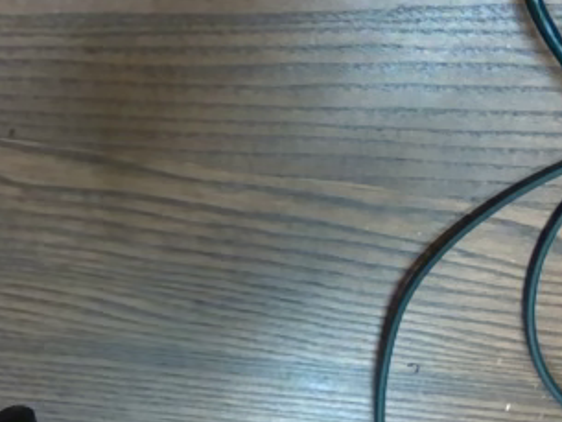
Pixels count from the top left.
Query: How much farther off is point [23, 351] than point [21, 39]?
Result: About 3.5 centimetres.
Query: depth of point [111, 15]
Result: Its depth is about 19.6 centimetres.
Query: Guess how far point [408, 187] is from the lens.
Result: 20.9 centimetres, roughly.
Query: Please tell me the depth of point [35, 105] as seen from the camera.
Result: The depth is 20.6 centimetres.
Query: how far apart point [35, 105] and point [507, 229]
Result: Best guess: 16.8 centimetres.
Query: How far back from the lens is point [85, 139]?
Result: The depth is 20.9 centimetres.
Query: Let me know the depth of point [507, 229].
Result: 21.2 centimetres from the camera.
